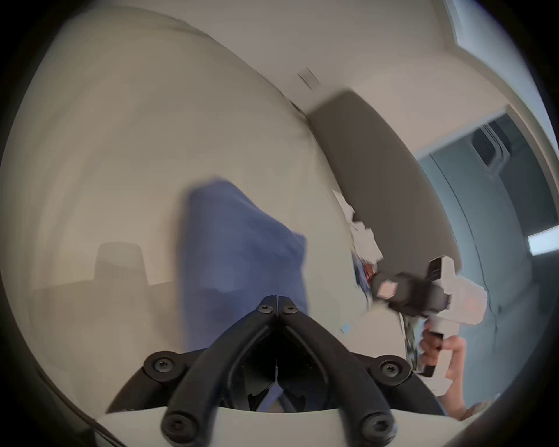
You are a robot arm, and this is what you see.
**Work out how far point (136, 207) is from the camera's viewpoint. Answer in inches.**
It's about 5.2 inches away.

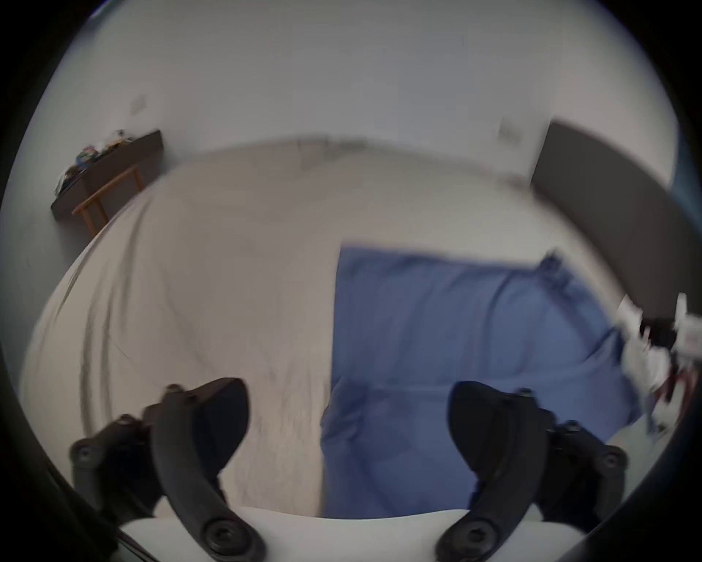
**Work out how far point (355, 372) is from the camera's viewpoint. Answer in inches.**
It's about 7.4 inches away.

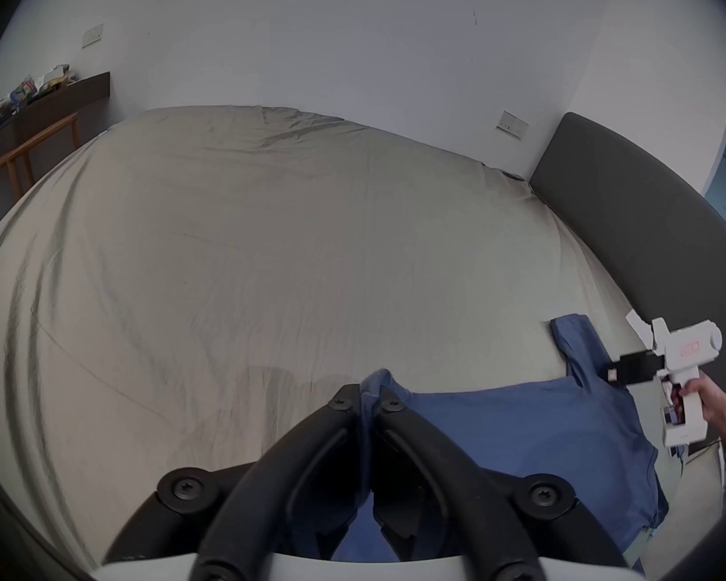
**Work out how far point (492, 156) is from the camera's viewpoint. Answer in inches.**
It's about 40.6 inches away.

